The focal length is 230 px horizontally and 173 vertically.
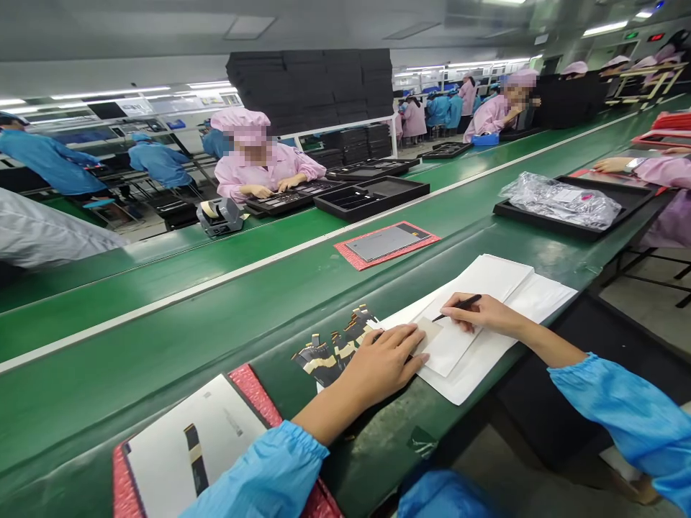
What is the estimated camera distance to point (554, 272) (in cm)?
45.4

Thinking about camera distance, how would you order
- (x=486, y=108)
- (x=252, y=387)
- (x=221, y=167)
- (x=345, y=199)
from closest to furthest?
(x=252, y=387) → (x=345, y=199) → (x=221, y=167) → (x=486, y=108)

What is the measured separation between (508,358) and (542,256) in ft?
1.19

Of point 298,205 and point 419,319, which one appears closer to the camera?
point 419,319

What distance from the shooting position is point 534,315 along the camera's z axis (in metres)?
0.39

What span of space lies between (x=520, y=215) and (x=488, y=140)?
1.26 metres

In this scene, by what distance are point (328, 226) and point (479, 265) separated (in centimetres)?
62.3

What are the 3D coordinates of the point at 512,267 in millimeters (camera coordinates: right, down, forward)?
(386, 27, 473)

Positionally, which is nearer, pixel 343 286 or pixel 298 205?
pixel 343 286

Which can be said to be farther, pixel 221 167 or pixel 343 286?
pixel 221 167

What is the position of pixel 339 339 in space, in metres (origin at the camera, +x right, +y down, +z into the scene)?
(-0.008, 0.203, 0.433)

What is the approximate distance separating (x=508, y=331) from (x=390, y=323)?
0.20 m

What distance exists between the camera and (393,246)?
656 mm

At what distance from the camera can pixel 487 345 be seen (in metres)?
0.35

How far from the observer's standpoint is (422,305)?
1.464ft

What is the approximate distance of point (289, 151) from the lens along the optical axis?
120.5 centimetres

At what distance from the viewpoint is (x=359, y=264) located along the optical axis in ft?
2.04

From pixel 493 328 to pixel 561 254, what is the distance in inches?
15.67

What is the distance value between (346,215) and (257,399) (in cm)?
69.3

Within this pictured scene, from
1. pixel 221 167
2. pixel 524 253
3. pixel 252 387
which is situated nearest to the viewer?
pixel 252 387

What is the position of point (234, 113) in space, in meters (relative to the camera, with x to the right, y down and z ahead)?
(-0.427, -0.756, 0.939)

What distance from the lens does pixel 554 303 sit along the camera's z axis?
394 mm

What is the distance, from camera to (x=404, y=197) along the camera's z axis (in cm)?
89.4
